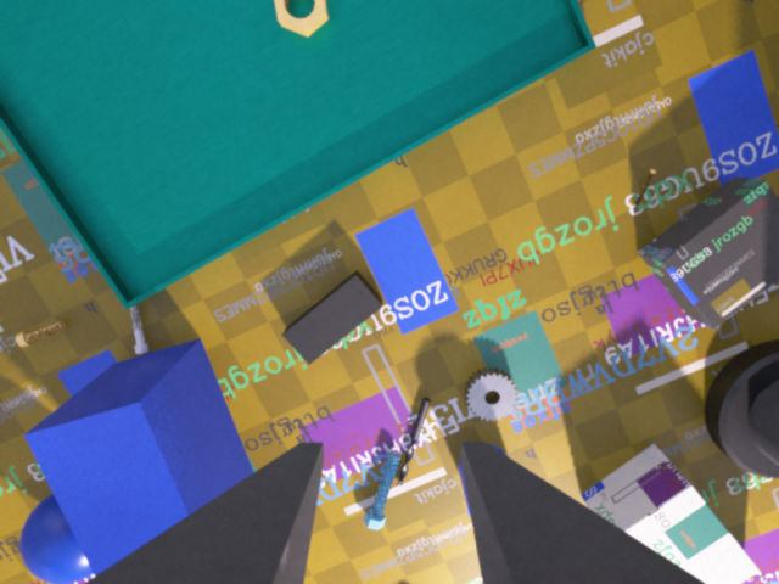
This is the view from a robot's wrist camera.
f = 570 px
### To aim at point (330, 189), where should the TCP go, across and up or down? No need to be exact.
4 centimetres to the left, 5 centimetres up

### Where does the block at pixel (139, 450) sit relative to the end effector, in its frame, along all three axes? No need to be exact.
12 centimetres to the left, 7 centimetres down, 12 centimetres forward

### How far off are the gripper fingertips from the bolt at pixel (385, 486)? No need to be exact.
25 centimetres

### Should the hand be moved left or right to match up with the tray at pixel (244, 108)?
left

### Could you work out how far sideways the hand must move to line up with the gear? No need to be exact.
7 centimetres to the right

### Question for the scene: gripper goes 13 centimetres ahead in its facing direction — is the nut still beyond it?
yes

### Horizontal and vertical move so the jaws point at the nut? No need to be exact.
5 centimetres to the left, 14 centimetres up

